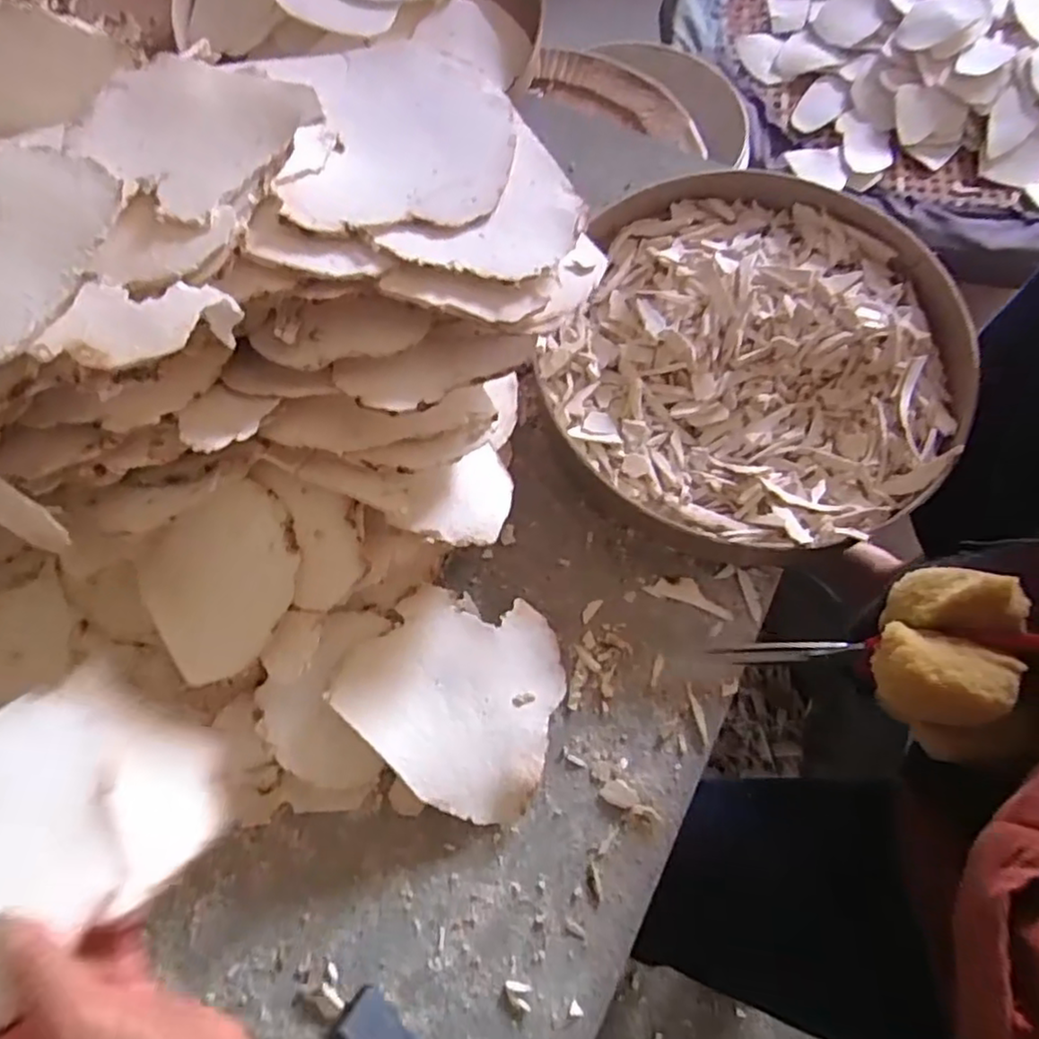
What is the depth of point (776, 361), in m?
0.473
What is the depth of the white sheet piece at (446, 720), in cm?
41.7
